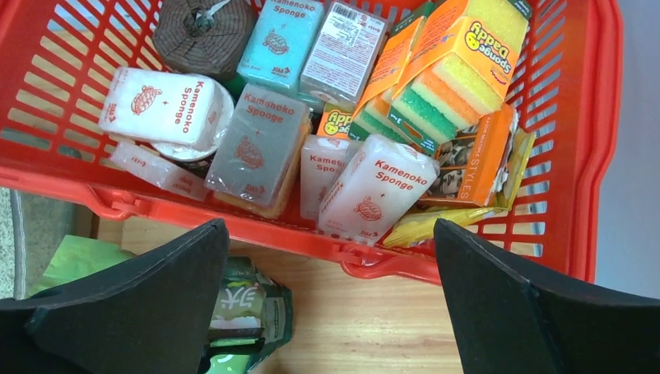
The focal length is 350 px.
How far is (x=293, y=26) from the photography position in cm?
39.9

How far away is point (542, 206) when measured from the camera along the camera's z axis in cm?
26.6

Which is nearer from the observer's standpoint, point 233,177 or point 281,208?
point 233,177

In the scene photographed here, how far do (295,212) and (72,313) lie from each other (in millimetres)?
370

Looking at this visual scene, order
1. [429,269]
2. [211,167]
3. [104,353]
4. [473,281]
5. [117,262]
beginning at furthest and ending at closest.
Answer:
[211,167]
[117,262]
[429,269]
[473,281]
[104,353]

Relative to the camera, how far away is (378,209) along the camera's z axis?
0.336 metres

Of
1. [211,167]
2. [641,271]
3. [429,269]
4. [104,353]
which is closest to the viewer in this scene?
[104,353]

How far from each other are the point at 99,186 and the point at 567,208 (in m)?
0.312

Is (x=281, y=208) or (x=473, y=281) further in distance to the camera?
(x=281, y=208)

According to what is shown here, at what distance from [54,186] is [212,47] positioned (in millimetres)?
222

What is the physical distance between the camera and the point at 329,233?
1.161ft

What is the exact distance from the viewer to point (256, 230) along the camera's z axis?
22.8cm

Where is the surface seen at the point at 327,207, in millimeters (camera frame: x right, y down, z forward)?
(-3, 20, 347)

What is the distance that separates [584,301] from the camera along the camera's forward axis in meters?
0.061

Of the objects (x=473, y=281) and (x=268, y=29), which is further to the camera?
(x=268, y=29)

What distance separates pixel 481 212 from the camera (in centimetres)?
29.7

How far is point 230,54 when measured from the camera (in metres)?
0.379

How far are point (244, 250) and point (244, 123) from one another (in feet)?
0.595

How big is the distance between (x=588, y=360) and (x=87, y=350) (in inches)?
3.57

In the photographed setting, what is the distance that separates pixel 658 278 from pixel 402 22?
1.245ft

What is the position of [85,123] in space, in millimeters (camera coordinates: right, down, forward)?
(-246, -64, 353)

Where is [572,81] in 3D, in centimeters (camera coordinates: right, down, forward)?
(17.8, -7.7, 25.6)

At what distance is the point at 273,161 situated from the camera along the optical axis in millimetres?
346
